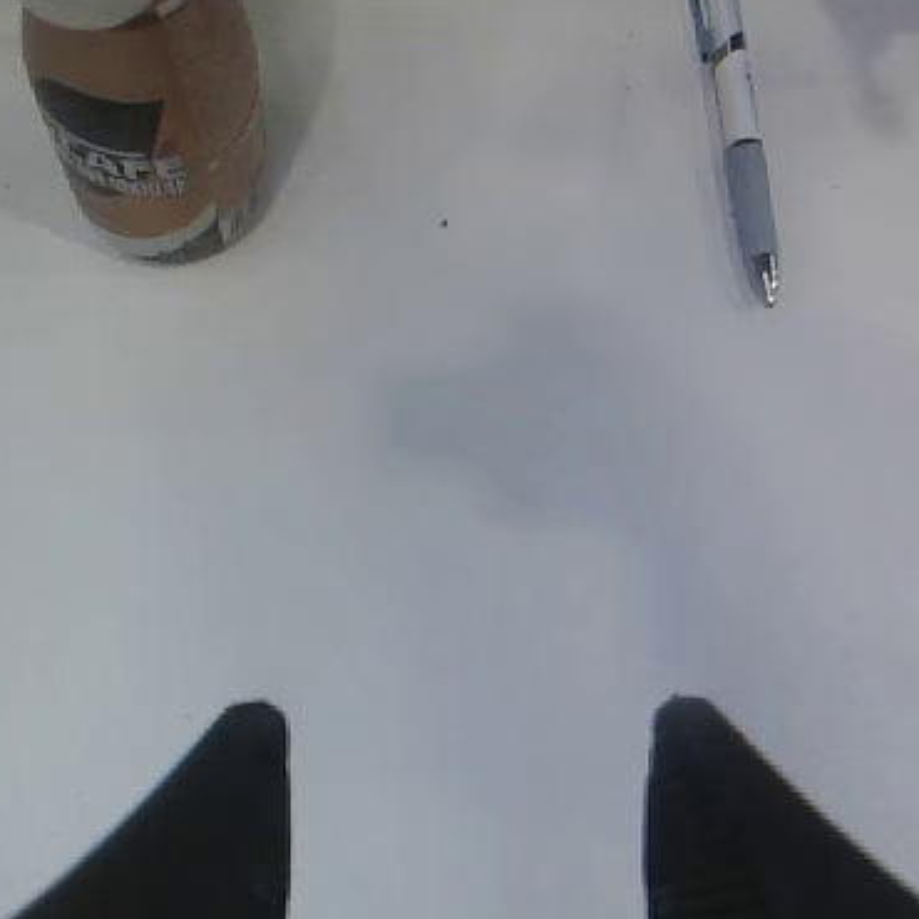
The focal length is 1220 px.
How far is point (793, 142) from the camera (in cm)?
40.6
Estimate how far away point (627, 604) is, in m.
0.36
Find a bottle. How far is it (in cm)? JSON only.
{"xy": [140, 58], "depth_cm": 28.1}
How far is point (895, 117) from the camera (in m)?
0.41
